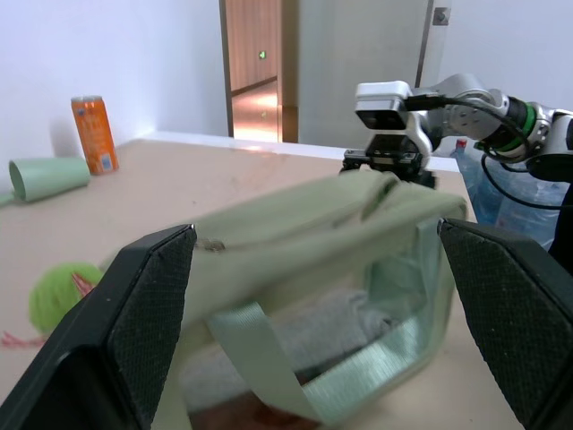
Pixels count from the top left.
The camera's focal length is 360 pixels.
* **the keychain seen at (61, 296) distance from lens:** 202 mm.
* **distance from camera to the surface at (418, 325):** 276 mm.
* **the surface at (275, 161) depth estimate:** 773 mm.
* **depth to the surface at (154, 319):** 72 mm.
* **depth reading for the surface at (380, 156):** 374 mm.
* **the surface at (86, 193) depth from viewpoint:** 618 mm.
